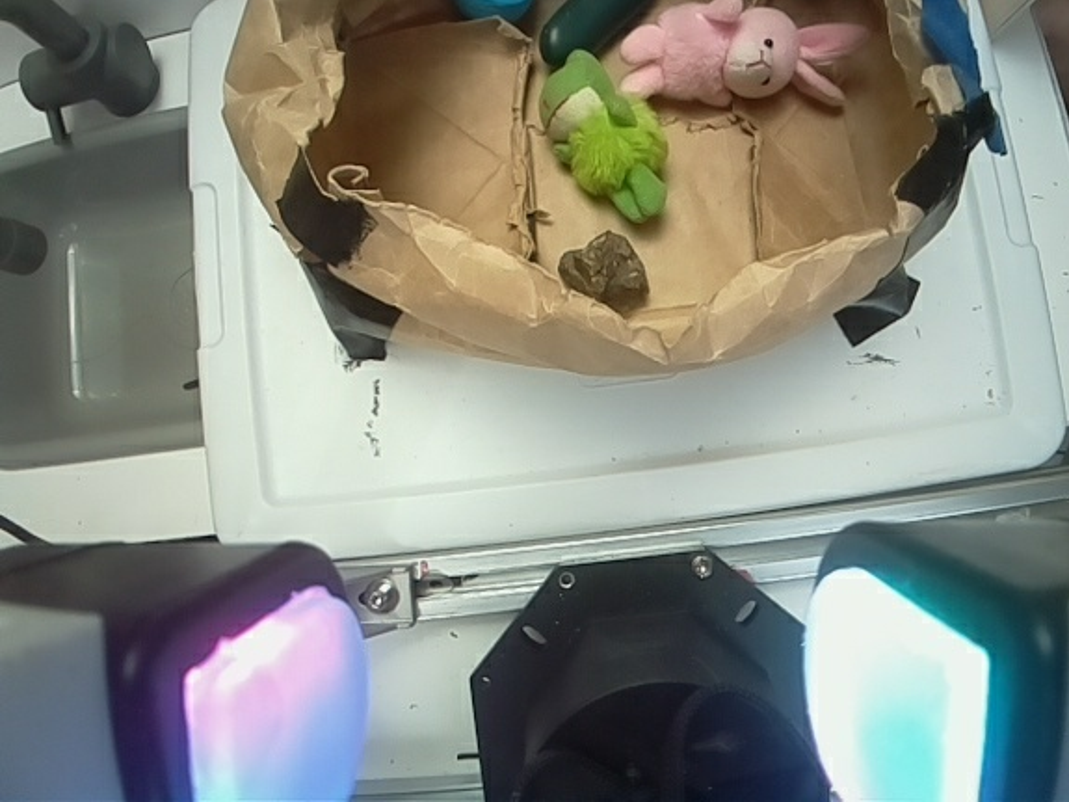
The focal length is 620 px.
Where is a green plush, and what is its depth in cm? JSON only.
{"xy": [605, 133], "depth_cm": 25.7}
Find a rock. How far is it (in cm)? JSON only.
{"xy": [605, 270], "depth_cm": 26.4}
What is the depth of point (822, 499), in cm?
27.9
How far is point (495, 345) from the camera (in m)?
0.18
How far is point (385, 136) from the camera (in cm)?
29.3
